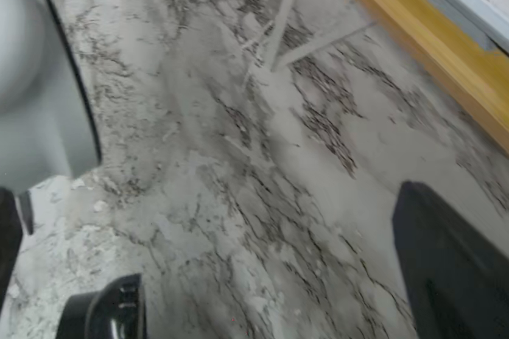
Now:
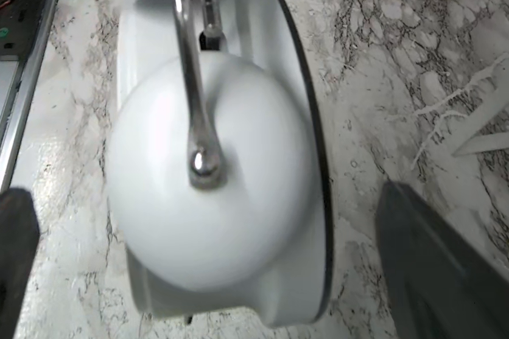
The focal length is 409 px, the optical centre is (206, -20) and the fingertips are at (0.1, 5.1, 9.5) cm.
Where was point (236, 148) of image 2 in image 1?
out of view
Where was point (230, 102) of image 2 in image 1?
out of view
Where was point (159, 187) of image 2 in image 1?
out of view
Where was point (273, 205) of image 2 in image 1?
[4, 43]
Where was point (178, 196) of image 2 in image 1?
out of view
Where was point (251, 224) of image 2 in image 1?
out of view
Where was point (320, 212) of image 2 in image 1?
[64, 60]
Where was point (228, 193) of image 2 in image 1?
out of view
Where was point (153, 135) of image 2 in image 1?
out of view
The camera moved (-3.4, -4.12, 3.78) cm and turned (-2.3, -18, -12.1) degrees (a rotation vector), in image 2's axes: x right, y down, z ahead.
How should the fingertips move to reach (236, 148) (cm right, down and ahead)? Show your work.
Same point in image 1: out of view, so can't triangulate
Depth ≈ 9.1 cm
Right of the camera ≈ 0.7 cm
Down from the camera ≈ 3.5 cm
From the fingertips = (right, down, depth) - fingertips = (0.7, 3.5, 9.1) - (0.1, 5.1, 9.5) = (0.6, -1.6, -0.4) cm
Between the fingers? maybe
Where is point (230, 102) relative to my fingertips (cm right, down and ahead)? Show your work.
Same point in image 1: out of view, so can't triangulate
Depth ≈ 9.6 cm
Right of the camera ≈ 0.6 cm
Down from the camera ≈ 2.7 cm
From the fingertips = (right, down, depth) - fingertips = (0.6, 2.7, 9.6) - (0.1, 5.1, 9.5) = (0.5, -2.4, 0.1) cm
Between the fingers? no
